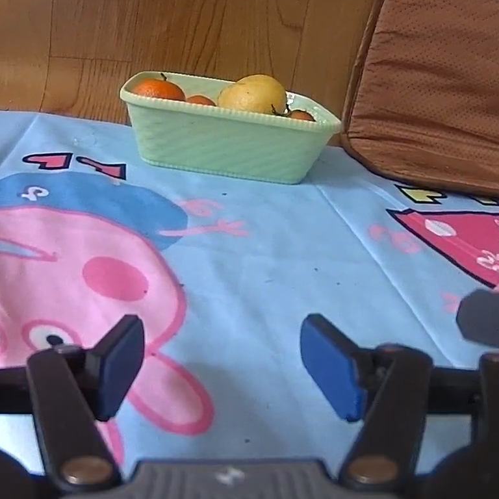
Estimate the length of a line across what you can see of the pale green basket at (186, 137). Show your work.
Actual size ≈ 14.8 cm
Edges: (128, 114), (325, 145)
Apparent size = √((325 - 128)² + (145 - 114)²) = 199 px
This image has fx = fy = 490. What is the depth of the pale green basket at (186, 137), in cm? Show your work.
Distance = focal length · actual size / apparent size = 490 · 14.8 / 199 = 36.4 cm
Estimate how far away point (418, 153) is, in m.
0.512
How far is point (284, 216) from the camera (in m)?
0.315
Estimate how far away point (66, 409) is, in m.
0.075
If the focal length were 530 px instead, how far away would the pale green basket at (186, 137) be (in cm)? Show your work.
Distance = focal length · actual size / apparent size = 530 · 14.8 / 199 = 39.4 cm
